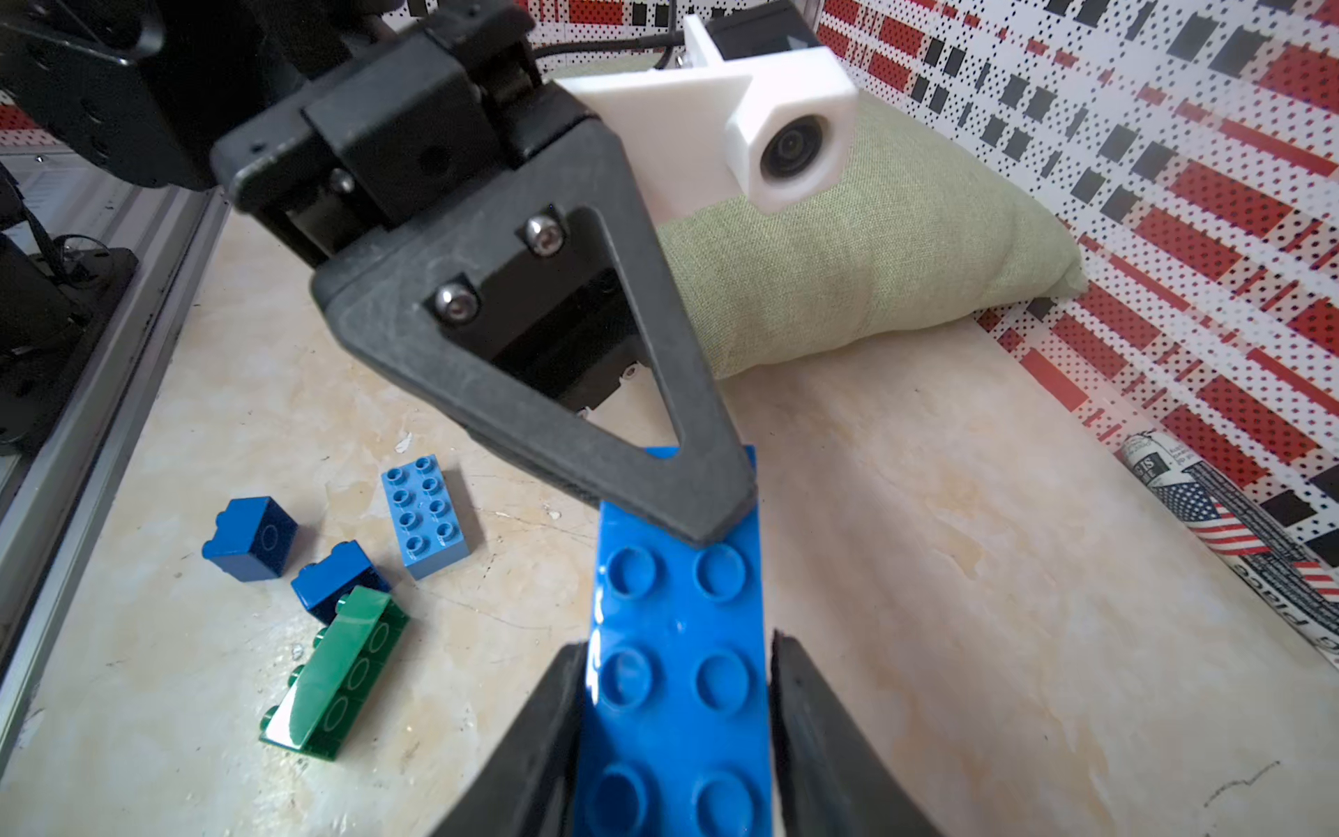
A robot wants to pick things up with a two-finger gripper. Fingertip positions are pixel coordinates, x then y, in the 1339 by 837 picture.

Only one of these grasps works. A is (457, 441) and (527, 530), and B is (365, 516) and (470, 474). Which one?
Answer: B

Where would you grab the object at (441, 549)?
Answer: [[380, 539], [471, 499]]

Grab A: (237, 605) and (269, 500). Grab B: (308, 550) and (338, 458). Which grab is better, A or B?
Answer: A

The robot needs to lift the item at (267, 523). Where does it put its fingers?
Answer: [[197, 568], [312, 561]]

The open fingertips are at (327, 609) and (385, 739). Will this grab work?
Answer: No

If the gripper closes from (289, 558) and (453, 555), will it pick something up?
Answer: No

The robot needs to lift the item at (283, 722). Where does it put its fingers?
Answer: [[276, 622], [421, 658]]

